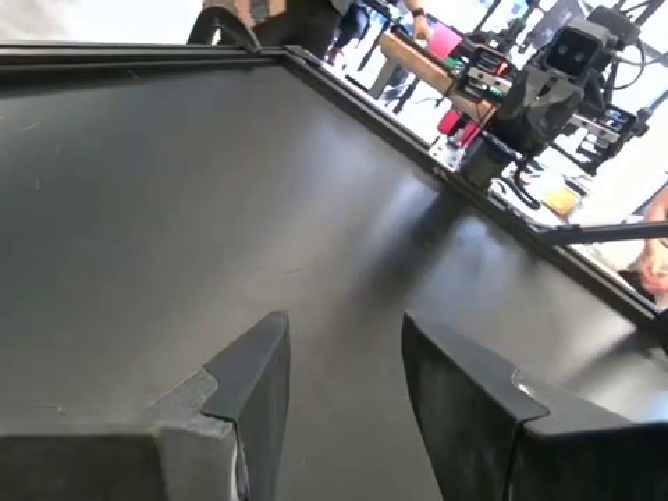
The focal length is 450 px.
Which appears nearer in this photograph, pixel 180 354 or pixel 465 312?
pixel 180 354

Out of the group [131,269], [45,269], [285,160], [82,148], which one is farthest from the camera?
[285,160]

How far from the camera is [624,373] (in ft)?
1.731

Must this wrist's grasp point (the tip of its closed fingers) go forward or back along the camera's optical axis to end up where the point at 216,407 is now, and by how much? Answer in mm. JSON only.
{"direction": "back", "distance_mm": 49}

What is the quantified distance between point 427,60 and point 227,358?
1892mm

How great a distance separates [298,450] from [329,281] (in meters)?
0.147

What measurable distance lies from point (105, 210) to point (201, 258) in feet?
0.221

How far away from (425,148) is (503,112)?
20.2 centimetres

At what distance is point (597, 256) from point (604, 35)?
0.383 m

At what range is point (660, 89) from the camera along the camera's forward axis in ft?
10.075

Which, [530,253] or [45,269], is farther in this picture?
[530,253]

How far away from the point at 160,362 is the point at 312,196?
0.255m

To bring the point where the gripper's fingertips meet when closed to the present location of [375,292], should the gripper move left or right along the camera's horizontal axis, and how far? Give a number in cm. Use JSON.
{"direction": "right", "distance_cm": 3.0}

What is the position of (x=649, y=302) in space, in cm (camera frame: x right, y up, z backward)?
(48.5, -8.1, -72.2)

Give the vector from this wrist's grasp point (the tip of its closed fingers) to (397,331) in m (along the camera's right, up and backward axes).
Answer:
(0.045, -0.043, -0.242)

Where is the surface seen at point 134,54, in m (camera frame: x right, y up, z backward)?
(-0.191, 0.187, -0.418)

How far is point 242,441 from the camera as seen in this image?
0.060 m

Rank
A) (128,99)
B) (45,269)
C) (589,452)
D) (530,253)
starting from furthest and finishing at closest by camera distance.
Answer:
(530,253) → (128,99) → (45,269) → (589,452)

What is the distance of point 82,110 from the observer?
345mm

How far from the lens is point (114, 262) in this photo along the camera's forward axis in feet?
0.828

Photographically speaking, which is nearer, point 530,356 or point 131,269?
point 131,269

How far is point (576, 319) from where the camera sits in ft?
1.890

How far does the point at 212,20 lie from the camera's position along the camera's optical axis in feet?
1.876

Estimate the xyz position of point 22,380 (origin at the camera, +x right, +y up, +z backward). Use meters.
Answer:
(-0.132, -0.055, -0.180)

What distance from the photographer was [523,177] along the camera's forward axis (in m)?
0.710

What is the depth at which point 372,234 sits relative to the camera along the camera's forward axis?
44.9cm

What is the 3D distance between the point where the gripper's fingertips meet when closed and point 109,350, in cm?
15.4
